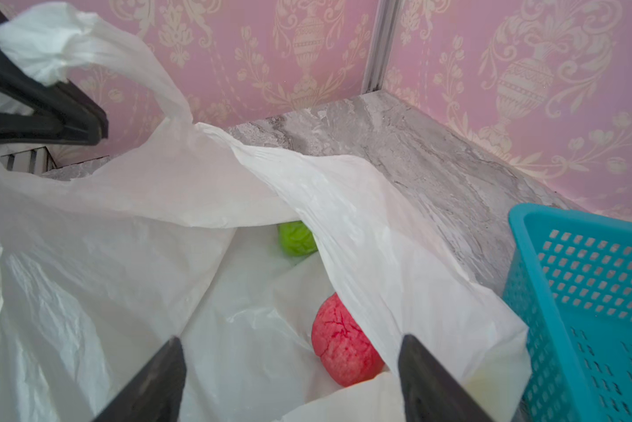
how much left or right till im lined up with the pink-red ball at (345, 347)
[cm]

4.7 centimetres right

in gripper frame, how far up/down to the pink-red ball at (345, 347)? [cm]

13.4 centimetres down

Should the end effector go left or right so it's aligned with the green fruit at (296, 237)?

right

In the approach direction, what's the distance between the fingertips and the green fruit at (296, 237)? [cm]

21.8 centimetres

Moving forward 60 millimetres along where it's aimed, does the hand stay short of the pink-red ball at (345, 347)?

yes

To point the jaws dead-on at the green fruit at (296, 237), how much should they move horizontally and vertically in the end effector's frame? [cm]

1.2 centimetres right; 11.9 centimetres down

